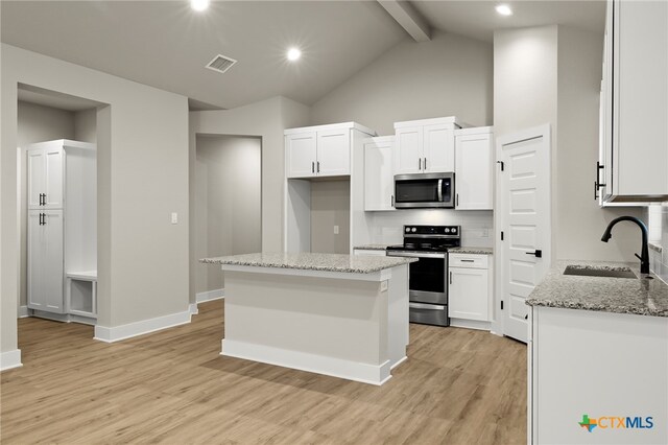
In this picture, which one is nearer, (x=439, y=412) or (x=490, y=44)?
(x=439, y=412)

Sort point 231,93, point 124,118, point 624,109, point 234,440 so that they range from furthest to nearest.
1. point 231,93
2. point 124,118
3. point 234,440
4. point 624,109

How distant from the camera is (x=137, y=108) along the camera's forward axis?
4.97 meters

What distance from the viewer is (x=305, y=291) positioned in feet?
12.5

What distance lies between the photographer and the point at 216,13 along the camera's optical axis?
4312 millimetres

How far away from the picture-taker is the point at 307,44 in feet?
17.6

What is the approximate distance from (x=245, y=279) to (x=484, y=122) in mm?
3495

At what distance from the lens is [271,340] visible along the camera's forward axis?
3961 millimetres

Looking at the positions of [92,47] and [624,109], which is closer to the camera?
[624,109]

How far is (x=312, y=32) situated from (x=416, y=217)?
2.60 metres

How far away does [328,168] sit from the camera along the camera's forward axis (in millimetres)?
6020

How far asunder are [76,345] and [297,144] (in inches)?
134

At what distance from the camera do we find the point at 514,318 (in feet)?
15.5

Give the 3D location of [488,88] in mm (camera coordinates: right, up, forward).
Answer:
(1882, 1629, 5668)

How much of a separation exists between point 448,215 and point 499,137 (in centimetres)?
130

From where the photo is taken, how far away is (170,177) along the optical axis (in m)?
5.32

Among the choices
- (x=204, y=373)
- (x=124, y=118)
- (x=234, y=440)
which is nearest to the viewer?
(x=234, y=440)

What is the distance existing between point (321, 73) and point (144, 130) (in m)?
2.40

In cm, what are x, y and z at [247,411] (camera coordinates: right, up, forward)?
(-55, -120, 298)

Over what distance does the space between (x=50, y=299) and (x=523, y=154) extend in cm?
570

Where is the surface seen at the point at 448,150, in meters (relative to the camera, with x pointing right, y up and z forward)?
(1.34, 0.84, 5.46)

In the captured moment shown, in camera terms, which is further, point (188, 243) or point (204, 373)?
point (188, 243)

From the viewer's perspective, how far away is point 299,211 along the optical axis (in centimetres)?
648
